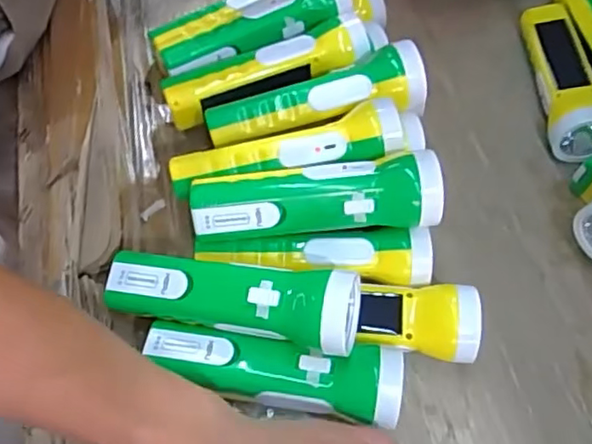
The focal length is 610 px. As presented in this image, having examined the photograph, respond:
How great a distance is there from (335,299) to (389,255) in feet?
0.238

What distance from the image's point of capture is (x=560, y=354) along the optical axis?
43.7 cm

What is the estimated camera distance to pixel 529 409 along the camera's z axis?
41.6cm

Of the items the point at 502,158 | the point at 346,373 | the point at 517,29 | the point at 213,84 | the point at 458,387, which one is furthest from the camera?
the point at 517,29

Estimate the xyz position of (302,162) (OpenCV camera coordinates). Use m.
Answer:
(0.004, -0.042, 0.428)

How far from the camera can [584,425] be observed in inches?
16.17

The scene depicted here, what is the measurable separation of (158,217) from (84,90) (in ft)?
0.407

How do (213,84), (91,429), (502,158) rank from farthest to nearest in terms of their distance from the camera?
(502,158) → (213,84) → (91,429)

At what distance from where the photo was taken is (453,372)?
16.84 inches

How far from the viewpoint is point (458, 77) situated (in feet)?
1.941

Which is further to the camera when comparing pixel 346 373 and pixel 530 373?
pixel 530 373

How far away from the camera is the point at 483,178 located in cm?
51.4

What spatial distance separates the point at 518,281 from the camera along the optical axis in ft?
1.525

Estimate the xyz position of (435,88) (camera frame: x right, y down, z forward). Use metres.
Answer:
(0.133, -0.127, 0.586)

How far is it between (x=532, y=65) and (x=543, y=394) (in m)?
0.311

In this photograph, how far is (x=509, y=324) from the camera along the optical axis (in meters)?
0.446

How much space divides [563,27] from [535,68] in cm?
4.9

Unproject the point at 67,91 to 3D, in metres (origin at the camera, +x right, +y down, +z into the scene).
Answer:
(-0.194, -0.111, 0.513)

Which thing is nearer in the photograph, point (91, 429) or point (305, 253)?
point (91, 429)

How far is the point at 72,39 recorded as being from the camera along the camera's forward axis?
53.8cm

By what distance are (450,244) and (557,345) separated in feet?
0.341

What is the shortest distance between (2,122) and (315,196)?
1.175 feet

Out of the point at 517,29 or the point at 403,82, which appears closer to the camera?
the point at 403,82
